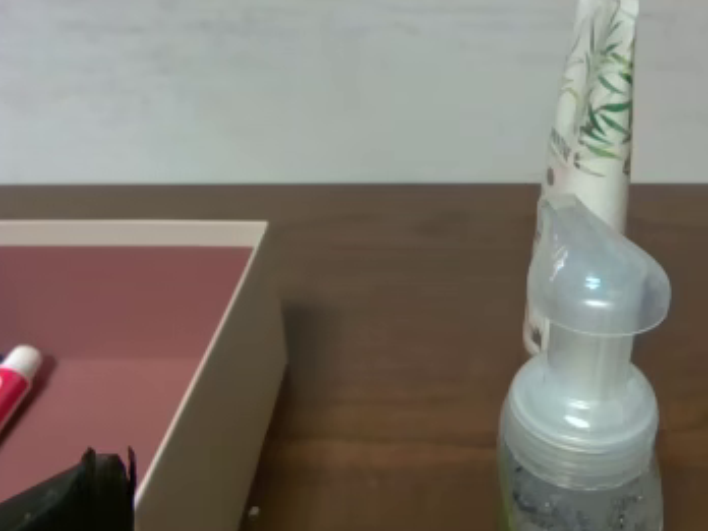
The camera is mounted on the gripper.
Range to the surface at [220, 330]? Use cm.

27.6

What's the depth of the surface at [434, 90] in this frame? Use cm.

57.1

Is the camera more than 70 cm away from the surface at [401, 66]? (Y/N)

N.

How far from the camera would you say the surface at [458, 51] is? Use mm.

551

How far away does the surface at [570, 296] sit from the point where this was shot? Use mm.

151

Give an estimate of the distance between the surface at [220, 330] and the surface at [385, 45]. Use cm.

36.0

